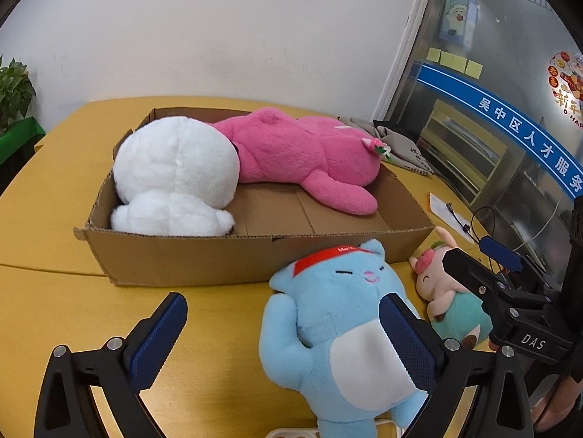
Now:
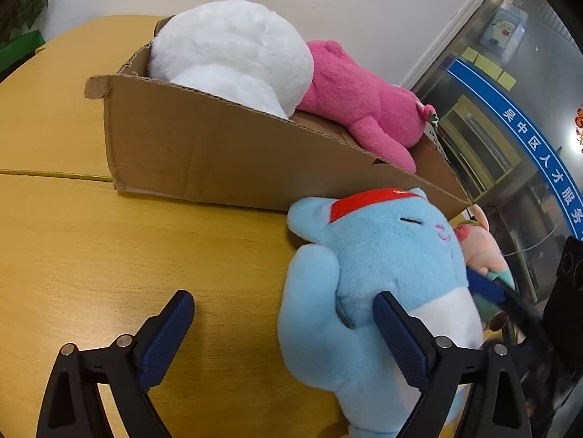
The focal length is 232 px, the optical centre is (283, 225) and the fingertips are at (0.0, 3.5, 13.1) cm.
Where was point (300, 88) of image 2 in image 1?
[221, 183]
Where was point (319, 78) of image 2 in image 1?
[258, 152]
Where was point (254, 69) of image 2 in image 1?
[176, 187]
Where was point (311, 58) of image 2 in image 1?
[231, 149]
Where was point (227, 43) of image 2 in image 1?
[152, 173]
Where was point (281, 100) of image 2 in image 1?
[208, 200]
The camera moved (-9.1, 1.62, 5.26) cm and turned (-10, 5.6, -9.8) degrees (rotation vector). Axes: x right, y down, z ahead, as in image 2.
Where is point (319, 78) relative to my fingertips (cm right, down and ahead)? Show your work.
Match in image 1: (258, 152)
Lens distortion: too large to triangulate
Depth by eye ≈ 26.2 cm
Right of the camera ≈ 4.8 cm
Down from the camera ≈ -19.5 cm
From the fingertips = (right, down, depth) − fingertips = (4.8, -19.5, 26.2) − (0.0, 3.5, 13.1) = (4.8, -23.0, 13.1) cm
Is that point where the fingertips would close? no
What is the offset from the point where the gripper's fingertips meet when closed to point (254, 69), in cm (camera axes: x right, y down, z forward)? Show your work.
Match in image 1: (176, 187)
Lens distortion: too large to triangulate
Depth by eye ≈ 12.6 cm
Right of the camera ≈ -1.9 cm
Down from the camera ≈ -10.2 cm
From the fingertips = (right, down, depth) − fingertips = (-1.9, -10.2, 12.6) − (0.0, 3.5, 13.1) = (-1.9, -13.7, -0.5) cm
Is that point where the fingertips would close? no
